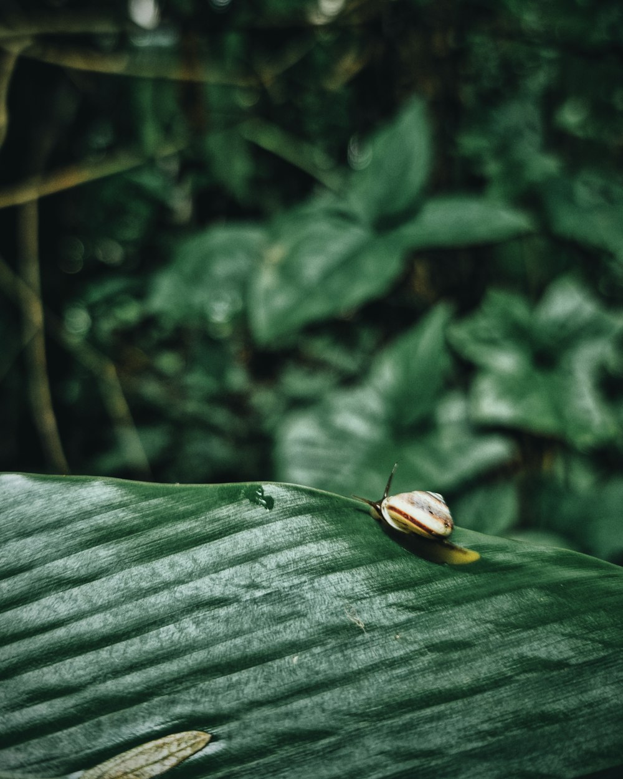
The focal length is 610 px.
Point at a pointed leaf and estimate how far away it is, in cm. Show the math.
Position in the image: (318, 268)
Edge pixels: (250, 315), (373, 233)
Apparent span = sqrt((373 - 250)**2 + (315 - 233)**2) = 148 px
Actual span ~ 7.3 cm
Distance = focal length * actual span / apparent span = 610 * 7.3 / 148 = 30.1 cm
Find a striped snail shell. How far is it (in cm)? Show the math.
Position in the image: (413, 511)
Edge pixels: (354, 495), (453, 525)
Apparent span = sqrt((453 - 354)**2 + (525 - 495)**2) = 103 px
Actual span ~ 2.6 cm
Distance = focal length * actual span / apparent span = 610 * 2.6 / 103 = 15.4 cm
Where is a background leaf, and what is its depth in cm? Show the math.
Position in the image: (392, 424)
Edge pixels: (278, 461), (465, 402)
Apparent span = sqrt((465 - 278)**2 + (461 - 402)**2) = 196 px
Actual span ~ 10.7 cm
Distance = focal length * actual span / apparent span = 610 * 10.7 / 196 = 33.3 cm
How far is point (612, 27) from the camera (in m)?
0.396
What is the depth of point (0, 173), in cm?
37.7
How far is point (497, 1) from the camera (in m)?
0.395
